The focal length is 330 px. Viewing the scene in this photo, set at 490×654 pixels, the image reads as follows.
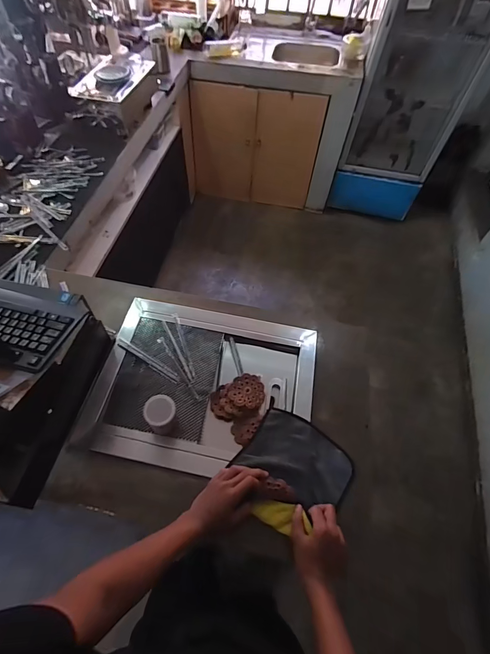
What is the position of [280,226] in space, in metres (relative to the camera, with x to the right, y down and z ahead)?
(0.255, -0.742, 2.472)

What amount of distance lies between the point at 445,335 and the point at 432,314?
0.145 metres

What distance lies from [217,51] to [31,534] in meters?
2.887

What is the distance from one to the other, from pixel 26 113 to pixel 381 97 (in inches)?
78.76

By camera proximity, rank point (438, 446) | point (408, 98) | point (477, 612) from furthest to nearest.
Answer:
point (408, 98) > point (438, 446) > point (477, 612)

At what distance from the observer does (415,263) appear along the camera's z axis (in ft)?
7.244

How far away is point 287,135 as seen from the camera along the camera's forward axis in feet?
7.611

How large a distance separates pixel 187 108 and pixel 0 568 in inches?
106.85

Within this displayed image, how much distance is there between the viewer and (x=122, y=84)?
4.905ft

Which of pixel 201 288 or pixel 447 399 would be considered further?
pixel 201 288

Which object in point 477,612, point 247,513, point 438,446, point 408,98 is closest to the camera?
point 247,513

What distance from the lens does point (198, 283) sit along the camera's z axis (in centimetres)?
218.1

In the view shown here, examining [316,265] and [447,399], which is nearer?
[447,399]

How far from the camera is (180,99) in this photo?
2080 millimetres

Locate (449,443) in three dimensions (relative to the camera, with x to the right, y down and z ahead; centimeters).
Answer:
(101.7, 58.4, 166.7)

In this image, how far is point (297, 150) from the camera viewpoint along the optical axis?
2.370 meters

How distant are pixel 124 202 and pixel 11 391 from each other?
4.185 feet

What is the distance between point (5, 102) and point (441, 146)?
8.122ft

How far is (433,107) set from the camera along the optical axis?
2151mm

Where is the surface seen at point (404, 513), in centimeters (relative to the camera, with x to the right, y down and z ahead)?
(70.3, 82.6, 145.9)

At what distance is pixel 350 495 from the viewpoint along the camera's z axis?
5.014 feet

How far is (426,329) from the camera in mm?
2012

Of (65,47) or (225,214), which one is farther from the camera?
(225,214)
